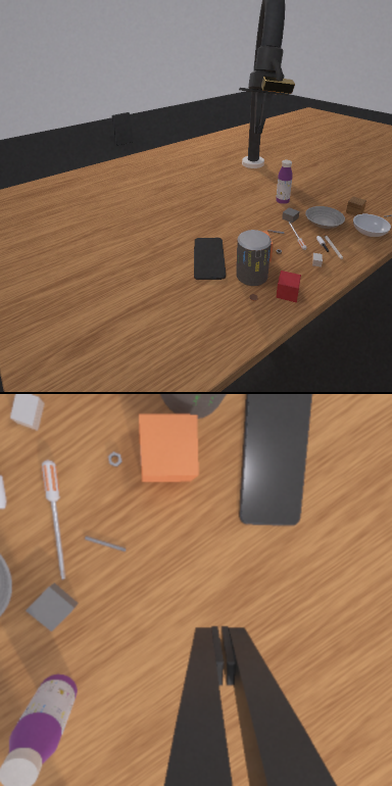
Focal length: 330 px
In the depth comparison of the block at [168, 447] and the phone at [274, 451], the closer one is the block.
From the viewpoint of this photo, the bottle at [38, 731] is 30 cm away.
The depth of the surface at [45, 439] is 35 cm.
